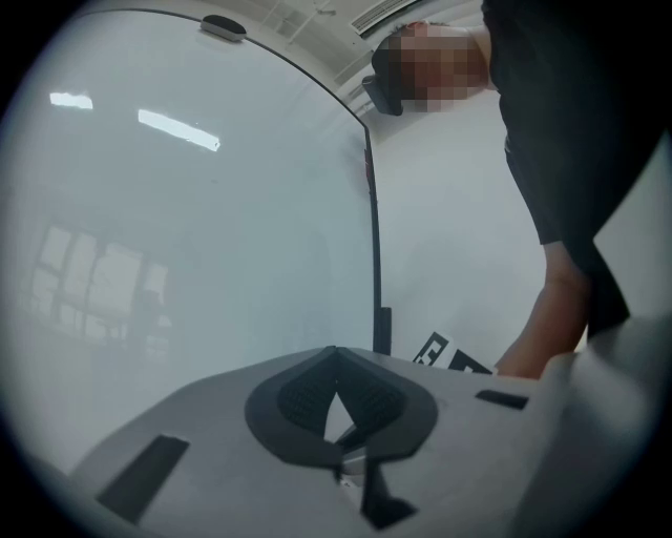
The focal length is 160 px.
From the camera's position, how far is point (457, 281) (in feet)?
2.088

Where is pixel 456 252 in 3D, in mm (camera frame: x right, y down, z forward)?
(590, -84, 667)

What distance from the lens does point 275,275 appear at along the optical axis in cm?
15.7

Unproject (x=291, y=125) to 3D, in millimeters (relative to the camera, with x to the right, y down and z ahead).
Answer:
(-74, -239, 203)

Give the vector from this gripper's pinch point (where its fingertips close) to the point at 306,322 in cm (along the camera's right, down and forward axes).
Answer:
(-4.2, 0.6, 6.1)

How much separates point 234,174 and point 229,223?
58 millimetres

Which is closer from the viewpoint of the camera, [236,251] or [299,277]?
[236,251]

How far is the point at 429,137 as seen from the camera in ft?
2.922

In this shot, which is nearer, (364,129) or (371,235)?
(371,235)

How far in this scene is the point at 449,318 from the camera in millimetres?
618

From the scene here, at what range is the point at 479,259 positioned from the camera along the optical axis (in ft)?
1.908

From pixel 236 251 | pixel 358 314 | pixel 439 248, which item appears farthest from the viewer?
pixel 439 248

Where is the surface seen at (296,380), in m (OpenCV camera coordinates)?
(-0.018, 0.052, 0.064)

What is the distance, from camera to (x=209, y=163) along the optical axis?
11.8 cm

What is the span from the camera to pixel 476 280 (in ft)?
1.881

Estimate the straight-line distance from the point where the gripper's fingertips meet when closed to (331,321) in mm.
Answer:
88

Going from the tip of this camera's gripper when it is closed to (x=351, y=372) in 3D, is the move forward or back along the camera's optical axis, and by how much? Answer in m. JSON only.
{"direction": "back", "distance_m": 0.025}

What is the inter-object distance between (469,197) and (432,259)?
40.9 centimetres

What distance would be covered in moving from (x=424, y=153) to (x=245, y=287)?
4.469ft

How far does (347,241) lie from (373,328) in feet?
0.483

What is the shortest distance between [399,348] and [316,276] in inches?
30.48

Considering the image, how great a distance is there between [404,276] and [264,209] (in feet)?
2.721

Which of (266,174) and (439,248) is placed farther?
(439,248)

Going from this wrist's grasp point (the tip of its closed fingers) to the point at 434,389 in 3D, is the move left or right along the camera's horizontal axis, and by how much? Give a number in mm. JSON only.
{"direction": "right", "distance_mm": 31}

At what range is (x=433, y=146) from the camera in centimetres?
86.1

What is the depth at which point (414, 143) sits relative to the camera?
38.96 inches

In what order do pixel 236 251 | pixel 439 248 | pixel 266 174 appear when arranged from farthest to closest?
pixel 439 248 > pixel 266 174 > pixel 236 251
